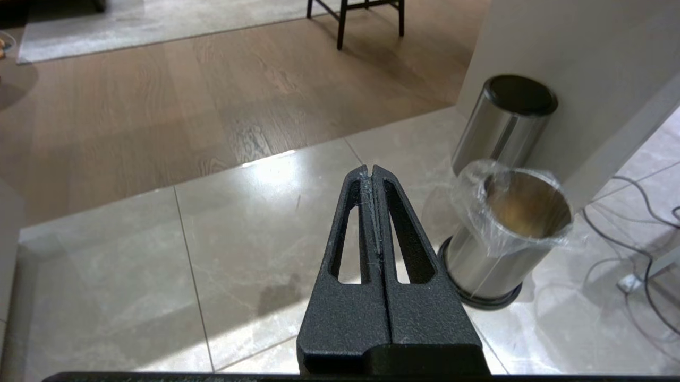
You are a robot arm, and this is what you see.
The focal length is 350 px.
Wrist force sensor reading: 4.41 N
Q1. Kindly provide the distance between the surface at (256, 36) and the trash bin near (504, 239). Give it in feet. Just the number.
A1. 5.6

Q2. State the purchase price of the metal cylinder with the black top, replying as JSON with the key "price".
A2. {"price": "can't tell from the photo"}

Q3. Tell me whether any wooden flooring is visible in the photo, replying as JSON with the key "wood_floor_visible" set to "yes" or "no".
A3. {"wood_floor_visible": "yes"}

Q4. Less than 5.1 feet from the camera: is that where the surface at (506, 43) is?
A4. yes

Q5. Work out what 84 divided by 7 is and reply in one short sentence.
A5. 84 divided by 7 is 12.

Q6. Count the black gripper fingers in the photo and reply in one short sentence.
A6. There are two black gripper fingers.

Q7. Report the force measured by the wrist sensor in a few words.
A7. 4.41 N

